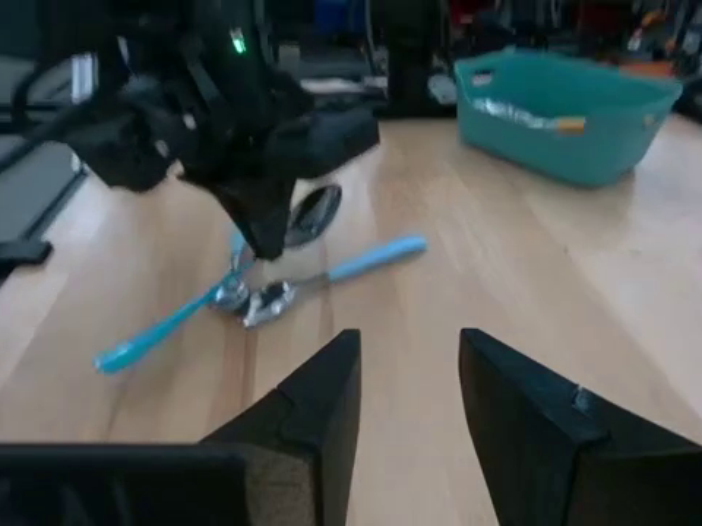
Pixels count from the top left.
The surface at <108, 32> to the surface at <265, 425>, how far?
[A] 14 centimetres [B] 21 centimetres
[B]

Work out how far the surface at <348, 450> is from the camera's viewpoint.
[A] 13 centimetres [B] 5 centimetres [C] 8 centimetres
[C]

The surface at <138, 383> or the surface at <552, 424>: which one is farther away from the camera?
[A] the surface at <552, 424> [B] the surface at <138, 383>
[B]

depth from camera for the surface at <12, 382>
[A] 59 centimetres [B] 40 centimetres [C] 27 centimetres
[C]

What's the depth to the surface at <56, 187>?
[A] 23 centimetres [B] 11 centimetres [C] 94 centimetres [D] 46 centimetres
[D]

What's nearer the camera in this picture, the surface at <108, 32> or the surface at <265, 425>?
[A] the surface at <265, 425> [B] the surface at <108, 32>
[A]

